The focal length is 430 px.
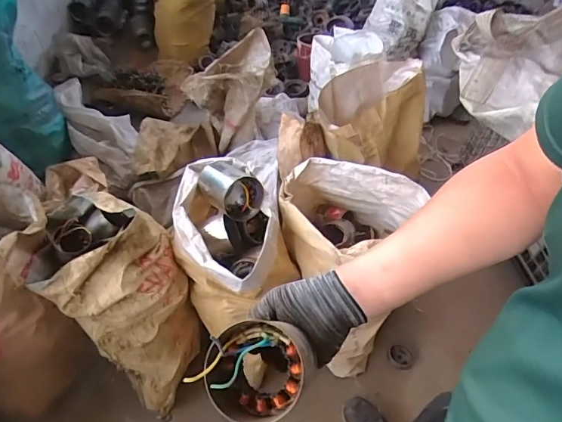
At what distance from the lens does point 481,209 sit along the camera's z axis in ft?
1.50

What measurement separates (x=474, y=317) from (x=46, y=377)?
1381mm

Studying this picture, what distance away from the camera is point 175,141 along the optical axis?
185.7 centimetres

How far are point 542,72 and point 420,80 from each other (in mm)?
546

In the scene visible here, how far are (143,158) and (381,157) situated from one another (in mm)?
961

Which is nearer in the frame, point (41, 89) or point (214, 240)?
point (214, 240)

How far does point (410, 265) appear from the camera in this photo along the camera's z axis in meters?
0.48

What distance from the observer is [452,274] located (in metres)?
0.48

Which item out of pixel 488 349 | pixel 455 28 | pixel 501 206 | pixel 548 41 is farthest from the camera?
pixel 455 28

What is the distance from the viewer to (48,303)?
1072mm

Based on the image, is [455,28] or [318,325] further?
[455,28]

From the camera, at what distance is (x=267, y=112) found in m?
2.11

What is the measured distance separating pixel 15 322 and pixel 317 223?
2.874 ft

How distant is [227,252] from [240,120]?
35.29 inches

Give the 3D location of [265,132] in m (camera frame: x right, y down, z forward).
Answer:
(-0.075, -0.372, 2.072)

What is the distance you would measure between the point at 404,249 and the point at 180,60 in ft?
8.41

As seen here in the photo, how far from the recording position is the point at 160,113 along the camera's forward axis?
2.50 m

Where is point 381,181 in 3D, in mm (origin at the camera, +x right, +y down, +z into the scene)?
(270, -78, 1173)

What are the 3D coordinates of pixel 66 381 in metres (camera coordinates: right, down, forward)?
(-0.635, 0.503, 1.246)

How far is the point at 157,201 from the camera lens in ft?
5.61

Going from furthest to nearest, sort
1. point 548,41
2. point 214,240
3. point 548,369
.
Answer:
point 548,41, point 214,240, point 548,369

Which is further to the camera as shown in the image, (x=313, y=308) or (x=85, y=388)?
(x=85, y=388)

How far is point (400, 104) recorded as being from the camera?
4.521 ft
